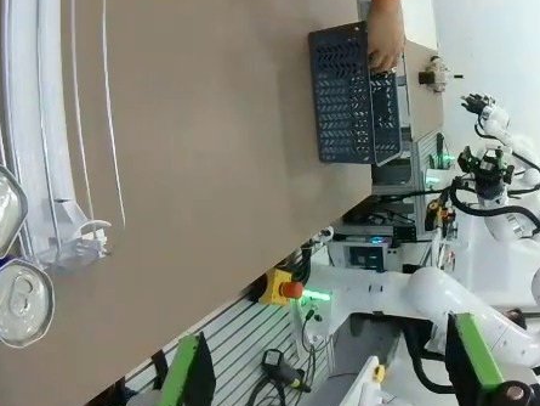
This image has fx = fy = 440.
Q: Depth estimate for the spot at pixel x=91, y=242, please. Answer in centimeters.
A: 40.1 cm
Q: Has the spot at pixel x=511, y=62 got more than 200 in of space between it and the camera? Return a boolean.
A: false
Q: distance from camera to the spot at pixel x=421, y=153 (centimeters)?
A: 264.6 cm
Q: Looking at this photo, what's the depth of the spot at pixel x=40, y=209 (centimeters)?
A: 37.2 cm
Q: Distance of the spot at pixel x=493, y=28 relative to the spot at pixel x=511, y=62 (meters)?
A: 0.383 m
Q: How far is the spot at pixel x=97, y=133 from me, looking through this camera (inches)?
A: 17.3 in
